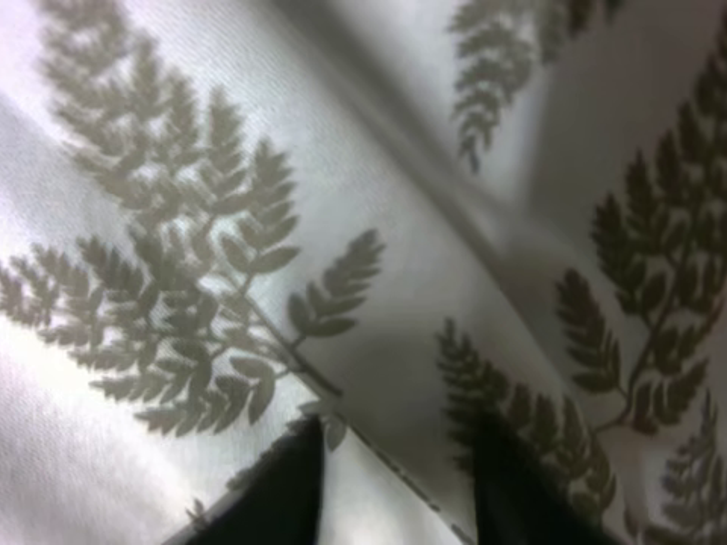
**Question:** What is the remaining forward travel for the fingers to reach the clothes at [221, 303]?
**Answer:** 7 mm

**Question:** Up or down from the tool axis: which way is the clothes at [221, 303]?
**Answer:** Up

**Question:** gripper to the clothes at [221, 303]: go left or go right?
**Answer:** Left

